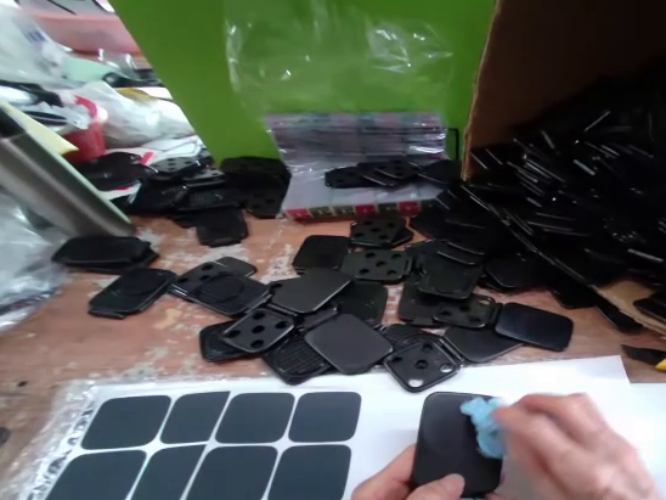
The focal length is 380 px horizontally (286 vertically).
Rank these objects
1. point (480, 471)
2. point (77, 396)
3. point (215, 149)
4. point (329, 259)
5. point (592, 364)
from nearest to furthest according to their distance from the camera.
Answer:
point (480, 471)
point (592, 364)
point (77, 396)
point (329, 259)
point (215, 149)

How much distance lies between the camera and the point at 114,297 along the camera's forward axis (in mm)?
514

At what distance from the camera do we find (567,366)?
11.40 inches

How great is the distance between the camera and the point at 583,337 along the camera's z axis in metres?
0.326

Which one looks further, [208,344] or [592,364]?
[208,344]

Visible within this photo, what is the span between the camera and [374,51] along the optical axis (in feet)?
1.776

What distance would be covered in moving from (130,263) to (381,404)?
400 millimetres

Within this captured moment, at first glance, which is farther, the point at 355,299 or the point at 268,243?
the point at 268,243

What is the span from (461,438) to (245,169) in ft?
1.936

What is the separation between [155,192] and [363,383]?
0.513 m

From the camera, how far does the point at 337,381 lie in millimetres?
343

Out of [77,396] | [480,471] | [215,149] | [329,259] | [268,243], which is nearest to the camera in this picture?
[480,471]

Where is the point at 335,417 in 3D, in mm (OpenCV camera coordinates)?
(-2, 185, 313)

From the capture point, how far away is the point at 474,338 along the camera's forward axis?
1.135ft

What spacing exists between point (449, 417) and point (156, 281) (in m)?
0.403

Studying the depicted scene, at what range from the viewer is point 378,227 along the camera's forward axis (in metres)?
0.527

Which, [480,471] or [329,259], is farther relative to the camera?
[329,259]

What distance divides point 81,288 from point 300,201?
279mm

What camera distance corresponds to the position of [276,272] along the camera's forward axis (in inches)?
20.13

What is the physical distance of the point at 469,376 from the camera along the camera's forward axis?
310mm

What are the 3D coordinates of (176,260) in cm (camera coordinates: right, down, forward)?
(-18.0, 2.5, 57.0)

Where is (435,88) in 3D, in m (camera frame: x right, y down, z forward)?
(0.143, -0.287, 0.570)

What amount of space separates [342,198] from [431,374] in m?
0.356
